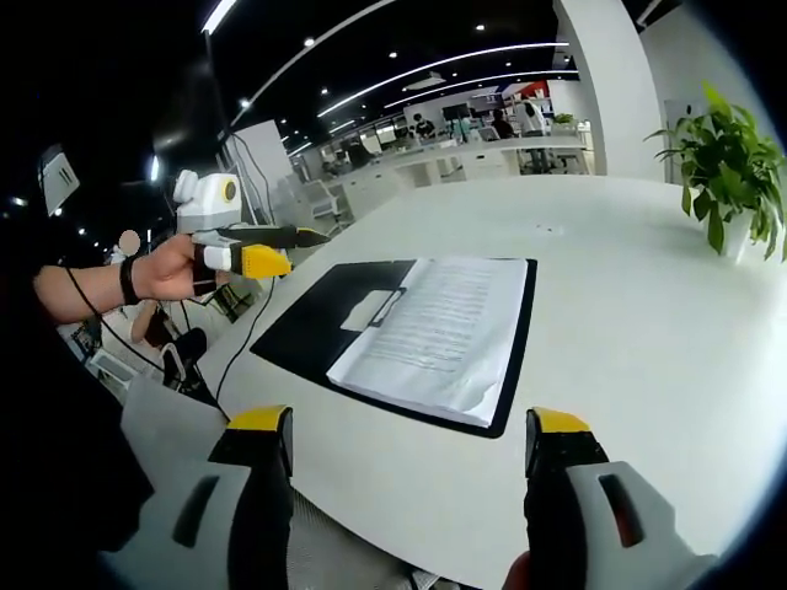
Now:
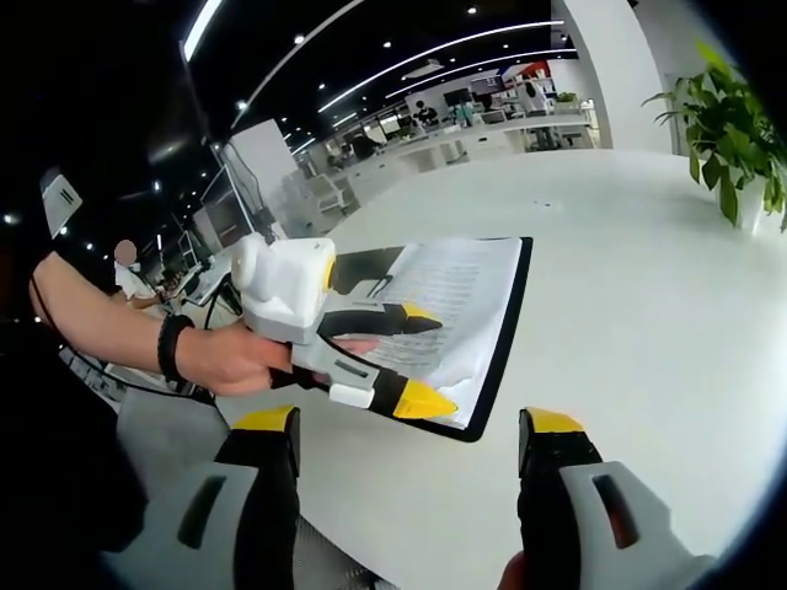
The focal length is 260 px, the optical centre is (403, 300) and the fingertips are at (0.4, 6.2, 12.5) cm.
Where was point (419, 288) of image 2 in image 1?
[434, 301]
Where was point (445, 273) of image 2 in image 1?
[458, 288]
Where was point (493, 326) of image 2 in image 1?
[507, 338]
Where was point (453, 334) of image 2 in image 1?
[472, 345]
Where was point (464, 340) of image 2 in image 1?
[482, 350]
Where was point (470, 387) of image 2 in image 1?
[491, 391]
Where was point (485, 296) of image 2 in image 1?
[497, 312]
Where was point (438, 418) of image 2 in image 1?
[461, 417]
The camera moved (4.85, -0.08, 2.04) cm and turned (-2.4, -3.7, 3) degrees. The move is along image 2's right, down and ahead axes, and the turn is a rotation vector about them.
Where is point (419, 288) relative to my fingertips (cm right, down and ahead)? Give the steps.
In image 1: (434, 301)
Lens distortion: small
With the camera's turn undone = (434, 301) rotated by (2.4, 3.7, -3) degrees = (451, 288)
Disparity in x = 451 − 419 = 32 px
Pixels from centre = 451 − 403 = 48 px
Depth = (focal length × move right − pixels from centre × move ahead) ÷ disparity = (260 × 4.85 − 48 × 2.04) ÷ 32 = (1261 − 97.92) ÷ 32 = 1163.08 ÷ 32 = 36.3 cm
Right of the camera = (x − centre x) × depth ÷ focal length = (419 − 403) × 36.3 ÷ 260 = 2.2 cm
Down from the camera = (y − centre y) × depth ÷ focal length = (288 − 300) × 36.3 ÷ 260 = -1.7 cm
From the fingertips = (right, down, depth) − fingertips = (2.2, -1.7, 36.3) − (0.4, 6.2, 12.5) = (1.8, -7.9, 23.8) cm
Between the fingers? no
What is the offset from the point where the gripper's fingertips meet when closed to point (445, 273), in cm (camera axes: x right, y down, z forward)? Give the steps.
In image 1: (458, 288)
Lens distortion: small
With the camera's turn undone = (458, 288) rotated by (2.4, 3.7, -3) degrees = (475, 273)
Disparity in x = 475 − 445 = 30 px
Pixels from centre = 475 − 403 = 72 px
Depth = (focal length × move right − pixels from centre × move ahead) ÷ disparity = (260 × 4.85 − 72 × 2.04) ÷ 30 = (1261 − 146.88) ÷ 30 = 1114.12 ÷ 30 = 37.1 cm
Right of the camera = (x − centre x) × depth ÷ focal length = (445 − 403) × 37.1 ÷ 260 = 6.0 cm
Down from the camera = (y − centre y) × depth ÷ focal length = (273 − 300) × 37.1 ÷ 260 = -3.9 cm
From the fingertips = (right, down, depth) − fingertips = (6.0, -3.9, 37.1) − (0.4, 6.2, 12.5) = (5.6, -10.1, 24.6) cm
Between the fingers? no
